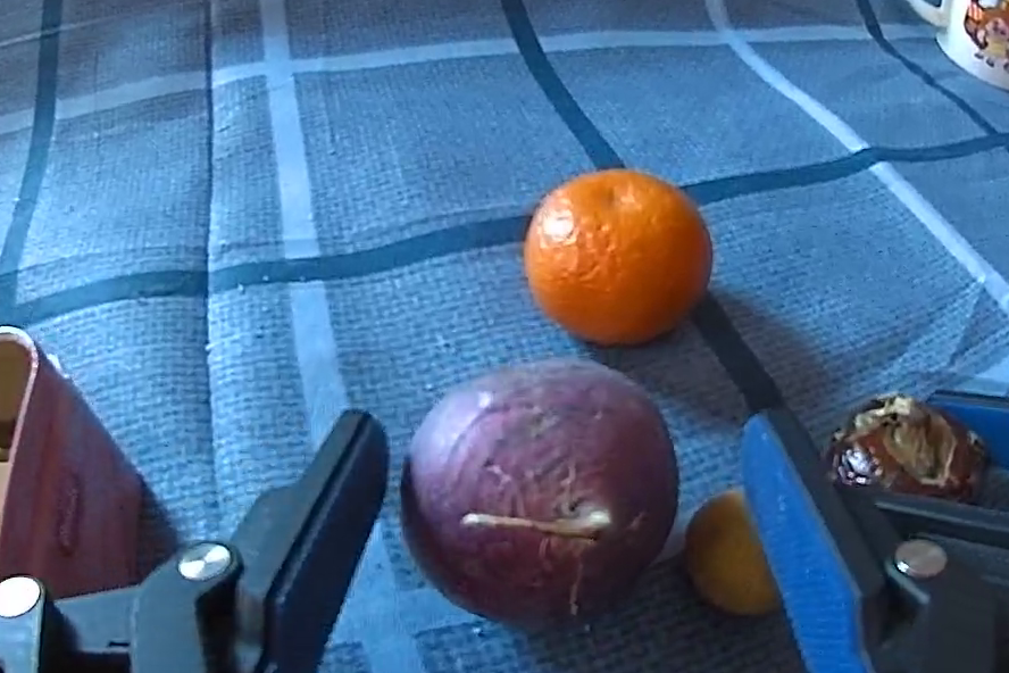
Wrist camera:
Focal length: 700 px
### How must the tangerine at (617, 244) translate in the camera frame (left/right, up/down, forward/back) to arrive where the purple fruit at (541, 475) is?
Left 16mm, down 35mm, back 63mm

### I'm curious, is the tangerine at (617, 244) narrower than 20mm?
No

